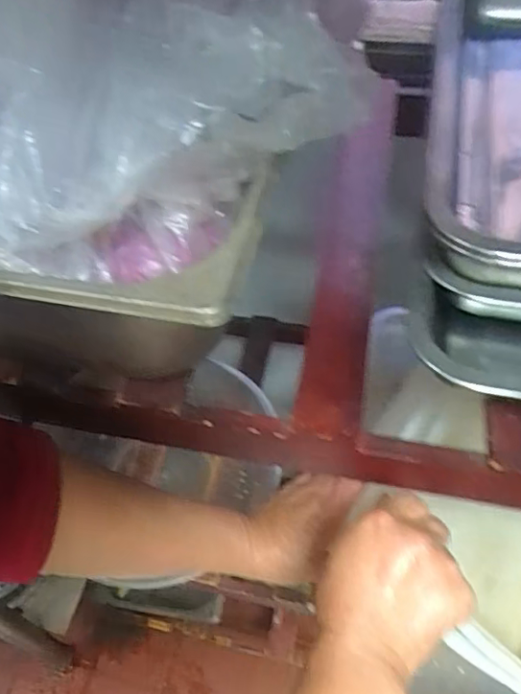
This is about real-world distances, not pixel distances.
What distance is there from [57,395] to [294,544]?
212 mm

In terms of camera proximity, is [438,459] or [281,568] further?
[281,568]

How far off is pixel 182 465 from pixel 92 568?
1.098ft

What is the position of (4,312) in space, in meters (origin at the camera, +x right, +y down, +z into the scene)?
(-0.149, -0.019, 0.308)

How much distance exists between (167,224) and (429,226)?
140 mm

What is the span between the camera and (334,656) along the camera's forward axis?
0.28 meters

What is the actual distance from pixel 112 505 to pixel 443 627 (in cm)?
21.2

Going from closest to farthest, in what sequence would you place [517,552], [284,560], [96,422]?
1. [96,422]
2. [284,560]
3. [517,552]

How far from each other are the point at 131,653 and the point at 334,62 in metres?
1.10

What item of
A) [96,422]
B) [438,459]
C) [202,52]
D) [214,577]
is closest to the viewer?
[202,52]

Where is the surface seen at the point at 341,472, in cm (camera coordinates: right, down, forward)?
(4.7, 7.6, 33.4)

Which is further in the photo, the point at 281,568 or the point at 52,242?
the point at 281,568

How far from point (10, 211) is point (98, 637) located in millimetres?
1041

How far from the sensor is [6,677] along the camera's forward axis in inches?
38.58

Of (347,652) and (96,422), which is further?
(96,422)

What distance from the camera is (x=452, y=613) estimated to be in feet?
0.96

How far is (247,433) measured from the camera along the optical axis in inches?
12.74

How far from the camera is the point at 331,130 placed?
0.866 ft

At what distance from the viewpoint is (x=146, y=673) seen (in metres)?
1.01

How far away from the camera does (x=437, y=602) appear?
0.966 feet

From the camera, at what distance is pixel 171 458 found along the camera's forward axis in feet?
2.27

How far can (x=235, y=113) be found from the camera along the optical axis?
9.12 inches

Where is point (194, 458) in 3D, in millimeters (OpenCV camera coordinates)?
(-88, 146, 700)
